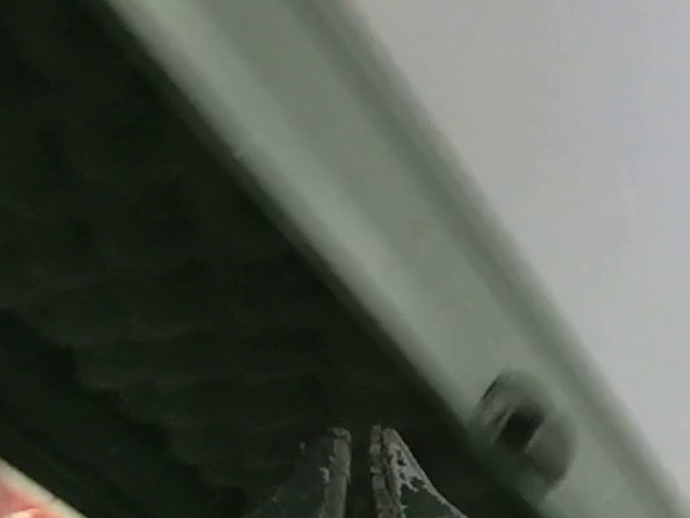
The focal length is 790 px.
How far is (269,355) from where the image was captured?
0.308m

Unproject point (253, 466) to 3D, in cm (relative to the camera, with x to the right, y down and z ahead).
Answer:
(-4.1, 9.4, 35.3)

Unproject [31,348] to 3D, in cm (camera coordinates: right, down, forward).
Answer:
(-12.4, 3.6, 31.3)

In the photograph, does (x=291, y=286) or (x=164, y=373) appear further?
(x=164, y=373)

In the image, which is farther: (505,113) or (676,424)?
(676,424)

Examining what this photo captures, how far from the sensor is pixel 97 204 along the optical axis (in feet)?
0.891

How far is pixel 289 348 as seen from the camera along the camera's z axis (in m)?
0.305

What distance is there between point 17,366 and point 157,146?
11.5cm

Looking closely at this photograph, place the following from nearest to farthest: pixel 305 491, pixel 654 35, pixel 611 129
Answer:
pixel 305 491 → pixel 654 35 → pixel 611 129

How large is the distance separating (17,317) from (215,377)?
8.0 cm

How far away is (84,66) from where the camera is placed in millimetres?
241

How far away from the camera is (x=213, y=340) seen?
0.307 metres

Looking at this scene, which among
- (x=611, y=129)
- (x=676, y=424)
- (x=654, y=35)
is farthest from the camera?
(x=676, y=424)

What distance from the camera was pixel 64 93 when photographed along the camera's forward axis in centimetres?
24.7

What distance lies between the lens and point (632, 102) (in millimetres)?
275

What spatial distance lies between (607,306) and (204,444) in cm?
18.4

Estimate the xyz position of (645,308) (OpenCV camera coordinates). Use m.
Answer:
(0.120, 0.020, 0.310)

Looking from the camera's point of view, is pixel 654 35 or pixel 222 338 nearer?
pixel 654 35

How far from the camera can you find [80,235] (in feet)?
0.921

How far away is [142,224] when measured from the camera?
0.904ft

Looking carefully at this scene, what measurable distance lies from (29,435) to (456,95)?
0.220 meters

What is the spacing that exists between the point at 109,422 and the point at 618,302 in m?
0.217

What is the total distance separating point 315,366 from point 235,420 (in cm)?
5.1
